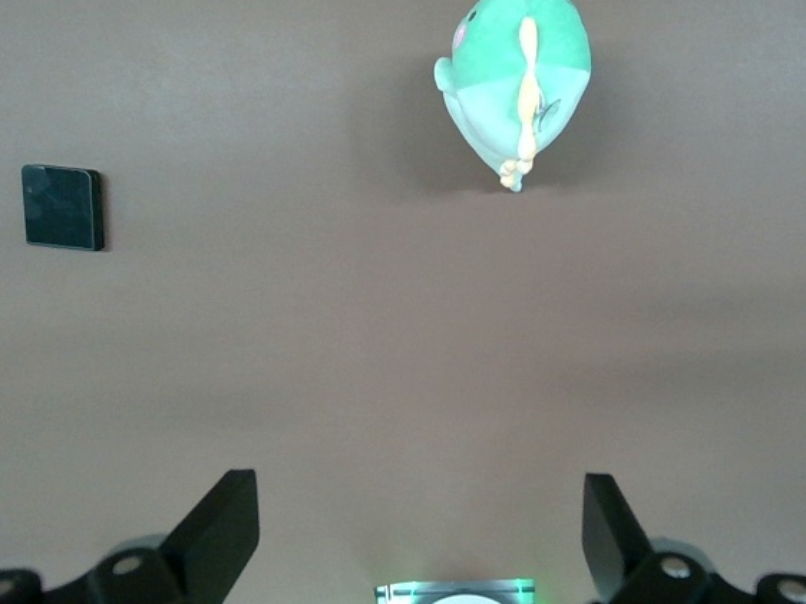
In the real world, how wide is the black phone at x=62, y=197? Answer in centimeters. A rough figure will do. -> 8
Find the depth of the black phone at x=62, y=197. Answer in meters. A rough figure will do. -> 0.57
